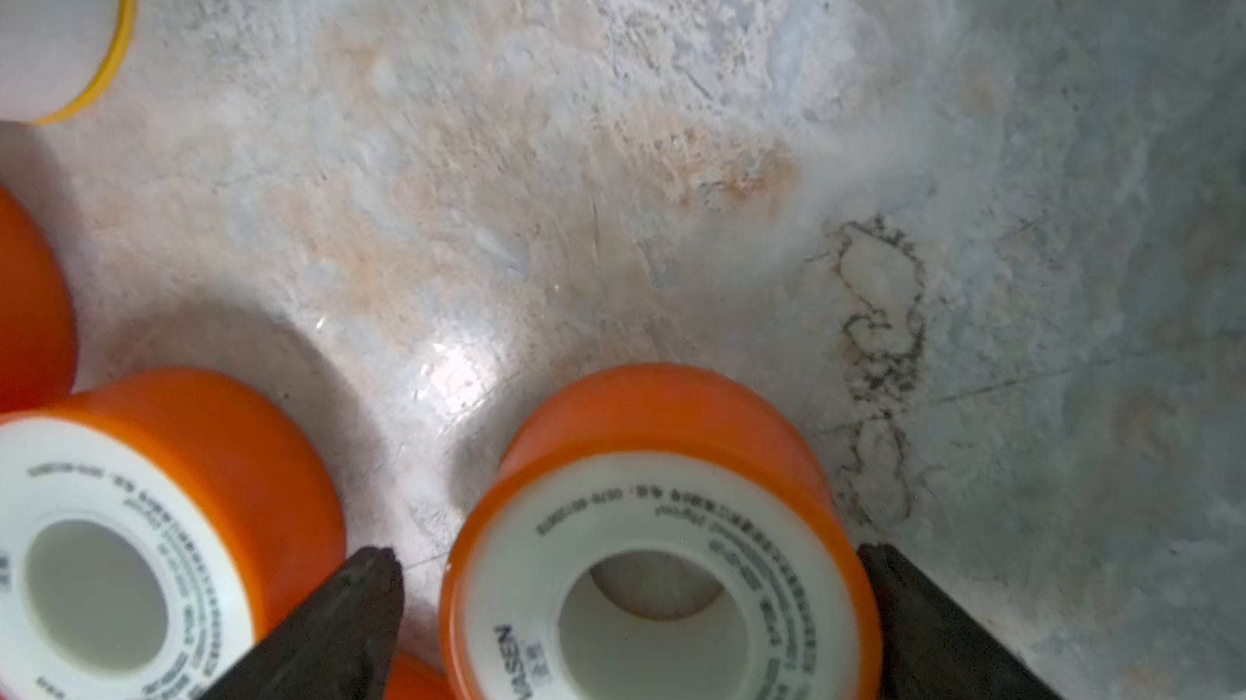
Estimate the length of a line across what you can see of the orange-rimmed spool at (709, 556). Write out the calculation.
True span ≈ 6.2 cm
Edge pixels: (451, 556), (856, 556)
Span in pixels = 856 − 451 = 405 px
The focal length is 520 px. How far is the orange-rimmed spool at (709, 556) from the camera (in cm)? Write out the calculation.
Depth = focal length × true span ÷ span in pixels = 520 × 6.2 ÷ 405 = 8.0 cm
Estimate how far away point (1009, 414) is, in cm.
9.9
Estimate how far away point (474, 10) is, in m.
0.096
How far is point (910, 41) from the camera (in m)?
0.090
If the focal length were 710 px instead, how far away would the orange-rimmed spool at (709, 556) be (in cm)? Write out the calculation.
Depth = focal length × true span ÷ span in pixels = 710 × 6.2 ÷ 405 = 10.9 cm
